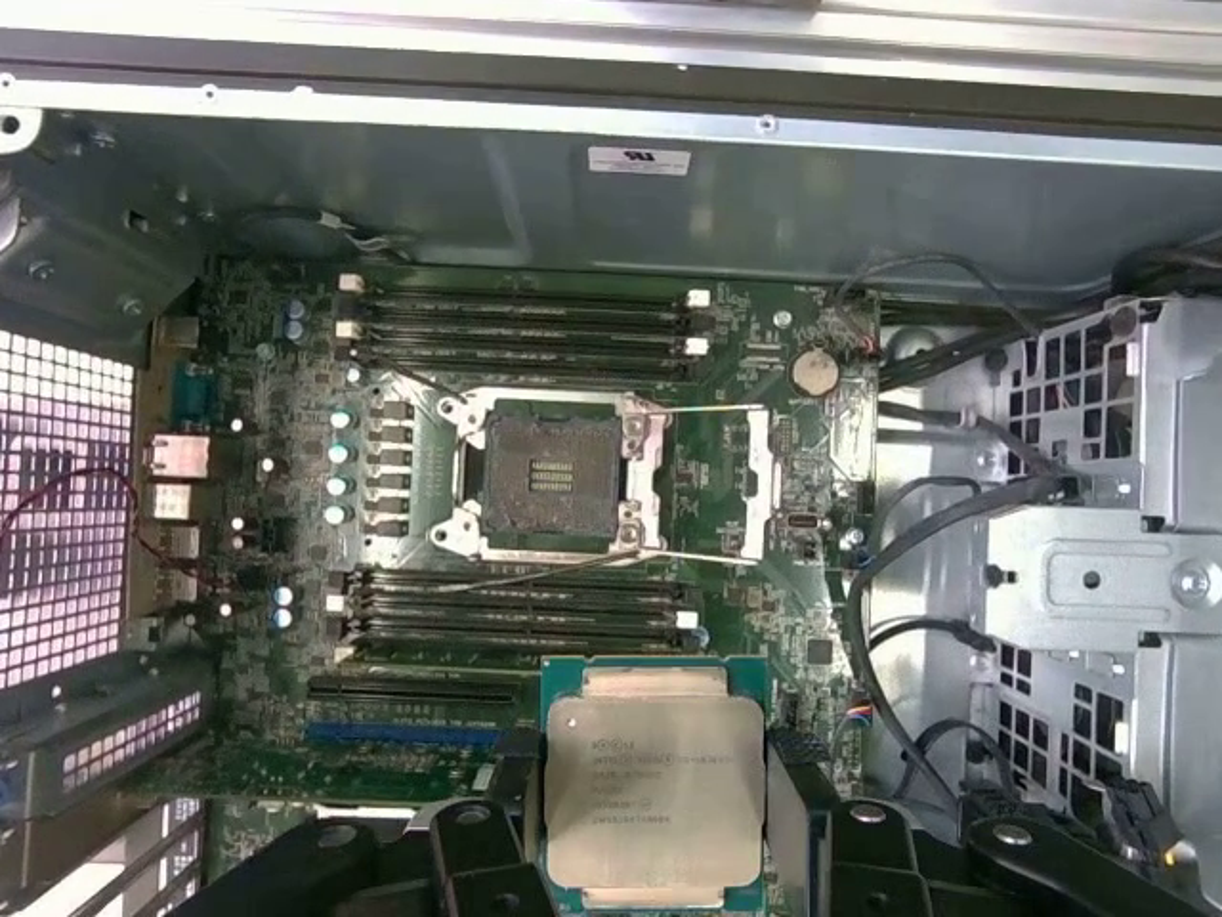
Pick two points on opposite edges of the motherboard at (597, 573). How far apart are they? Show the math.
Real size ≈ 28.1 cm
Endpoints: (191, 567), (840, 578)
Size in pixels = sqrt((840 - 191)^2 + (578 - 567)^2) = 649 px
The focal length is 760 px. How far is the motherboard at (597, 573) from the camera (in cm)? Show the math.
Depth = focal length * real size / size in pixels = 760 * 28.1 / 649 = 32.9 cm
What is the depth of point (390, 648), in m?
0.328
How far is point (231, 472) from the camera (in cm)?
32.5
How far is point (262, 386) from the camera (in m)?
0.334
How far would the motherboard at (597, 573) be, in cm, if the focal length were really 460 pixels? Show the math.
Depth = focal length * real size / size in pixels = 460 * 28.1 / 649 = 19.9 cm
